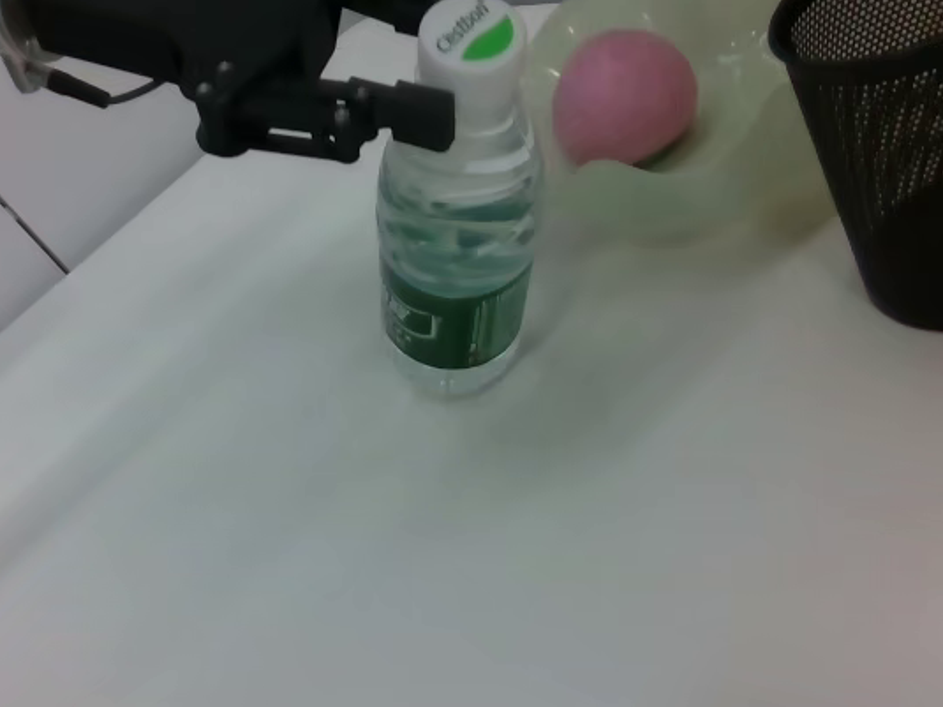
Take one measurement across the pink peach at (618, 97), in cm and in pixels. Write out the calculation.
True span ~ 6.4 cm
Endpoints: (552, 97), (698, 97)
Span in pixels = 698 - 552 = 146 px
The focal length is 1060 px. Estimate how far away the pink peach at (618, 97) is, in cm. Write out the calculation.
Depth = focal length * true span / span in pixels = 1060 * 6.4 / 146 = 46.5 cm
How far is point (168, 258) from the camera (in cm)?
77.1
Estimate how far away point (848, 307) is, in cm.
37.9
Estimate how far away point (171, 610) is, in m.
0.46
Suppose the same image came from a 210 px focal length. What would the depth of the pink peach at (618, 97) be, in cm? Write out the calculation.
Depth = focal length * true span / span in pixels = 210 * 6.4 / 146 = 9.2 cm
